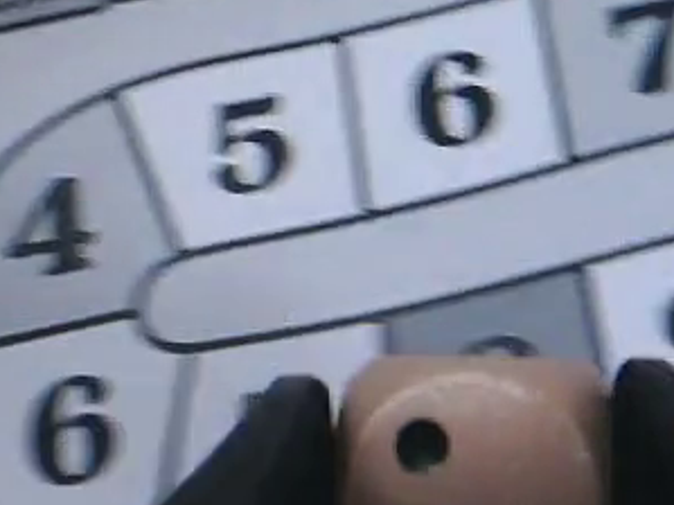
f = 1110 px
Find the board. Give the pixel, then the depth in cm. (474,80), 25.4 centimeters
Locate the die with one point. (474,503)
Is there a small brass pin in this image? no
